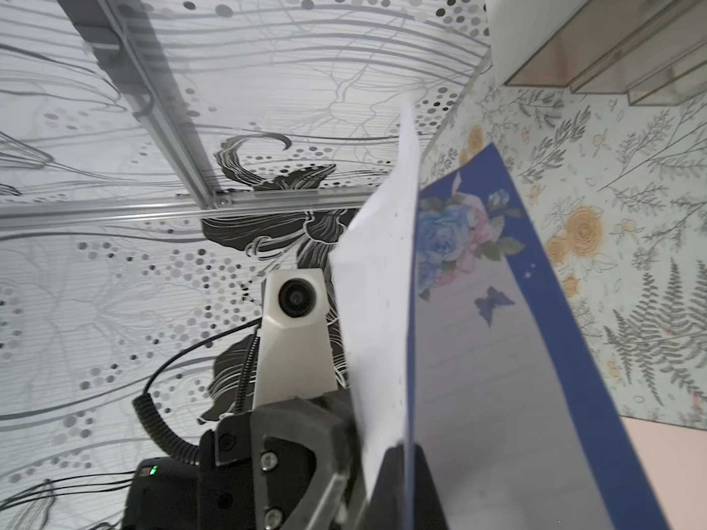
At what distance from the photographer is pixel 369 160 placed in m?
0.713

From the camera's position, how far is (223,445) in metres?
0.173

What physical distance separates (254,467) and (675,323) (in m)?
0.297

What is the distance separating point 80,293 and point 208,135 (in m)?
0.402

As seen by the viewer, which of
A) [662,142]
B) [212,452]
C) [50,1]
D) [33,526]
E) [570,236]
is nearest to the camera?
[212,452]

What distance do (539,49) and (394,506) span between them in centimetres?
18.8

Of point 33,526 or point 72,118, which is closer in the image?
point 72,118

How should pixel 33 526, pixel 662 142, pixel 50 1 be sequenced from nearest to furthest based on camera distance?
1. pixel 662 142
2. pixel 50 1
3. pixel 33 526

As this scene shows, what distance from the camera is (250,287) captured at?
779 millimetres

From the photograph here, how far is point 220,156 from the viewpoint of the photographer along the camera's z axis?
2.110ft

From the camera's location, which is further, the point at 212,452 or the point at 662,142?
the point at 662,142

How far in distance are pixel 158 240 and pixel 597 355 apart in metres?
0.796

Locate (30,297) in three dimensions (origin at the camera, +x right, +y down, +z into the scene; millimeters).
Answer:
(-578, 55, 720)

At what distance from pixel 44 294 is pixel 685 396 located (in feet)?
3.126

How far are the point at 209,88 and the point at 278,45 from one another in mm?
116

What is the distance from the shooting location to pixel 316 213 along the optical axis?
0.834m

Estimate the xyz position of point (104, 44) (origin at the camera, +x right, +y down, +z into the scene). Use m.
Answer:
(-0.229, -0.194, 0.363)

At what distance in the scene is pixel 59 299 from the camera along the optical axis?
0.726m

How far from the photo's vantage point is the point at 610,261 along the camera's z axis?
276 millimetres

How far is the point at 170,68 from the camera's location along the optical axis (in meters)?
0.454

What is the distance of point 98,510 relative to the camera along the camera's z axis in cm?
66.4

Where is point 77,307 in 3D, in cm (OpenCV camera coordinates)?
(-50.7, 7.6, 72.7)

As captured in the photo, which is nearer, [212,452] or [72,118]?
[212,452]
